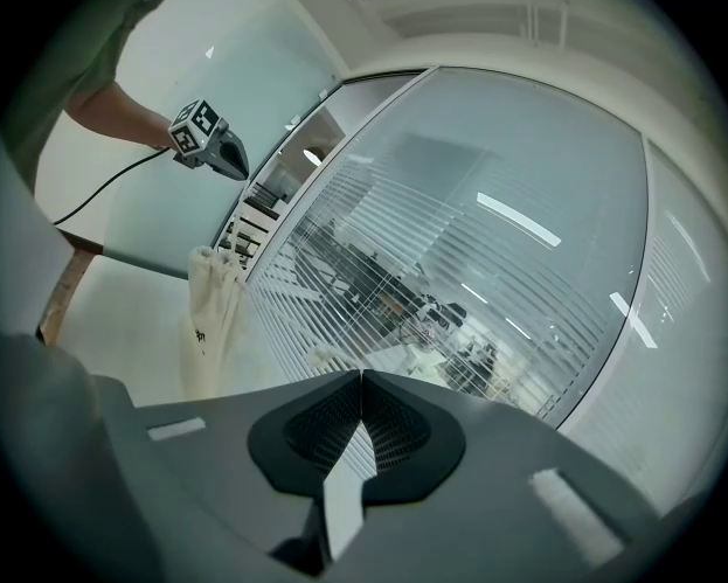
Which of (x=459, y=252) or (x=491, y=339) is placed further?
(x=459, y=252)

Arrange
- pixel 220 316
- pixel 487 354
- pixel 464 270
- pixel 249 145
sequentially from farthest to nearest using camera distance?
pixel 249 145, pixel 220 316, pixel 464 270, pixel 487 354

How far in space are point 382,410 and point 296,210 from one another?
0.742 meters

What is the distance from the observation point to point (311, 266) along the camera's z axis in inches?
23.27

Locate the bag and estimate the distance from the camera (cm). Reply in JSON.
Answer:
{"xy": [207, 320], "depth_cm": 41.9}

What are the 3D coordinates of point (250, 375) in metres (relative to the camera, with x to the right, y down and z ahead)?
(-0.299, 0.224, 0.397)

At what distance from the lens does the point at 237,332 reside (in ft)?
1.585

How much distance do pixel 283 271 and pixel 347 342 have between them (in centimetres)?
39.8

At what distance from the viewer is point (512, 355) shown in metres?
0.282

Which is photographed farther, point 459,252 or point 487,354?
point 459,252

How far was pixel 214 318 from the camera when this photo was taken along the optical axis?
1.459ft

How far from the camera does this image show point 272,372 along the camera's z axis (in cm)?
46.2

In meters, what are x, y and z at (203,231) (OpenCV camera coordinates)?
(-1.301, -0.473, 1.099)

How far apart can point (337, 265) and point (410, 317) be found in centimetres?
27.6

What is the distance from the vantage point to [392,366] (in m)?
0.393

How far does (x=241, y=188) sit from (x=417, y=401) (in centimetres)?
166.0

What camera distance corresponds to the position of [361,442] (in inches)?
14.33

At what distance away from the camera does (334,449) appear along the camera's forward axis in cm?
8.0
